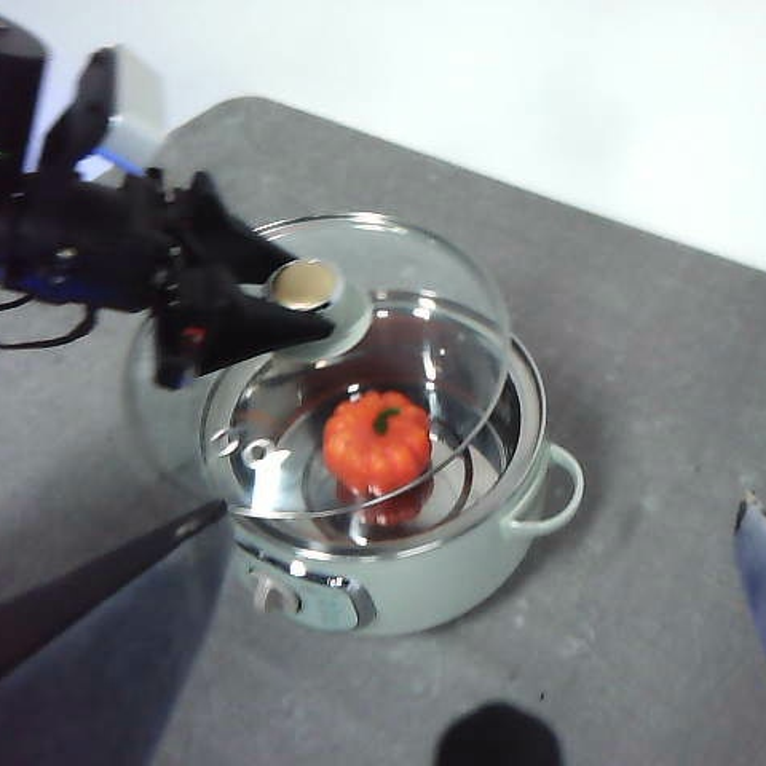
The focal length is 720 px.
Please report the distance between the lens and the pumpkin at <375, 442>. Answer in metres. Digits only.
0.517
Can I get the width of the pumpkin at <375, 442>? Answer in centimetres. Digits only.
7.9
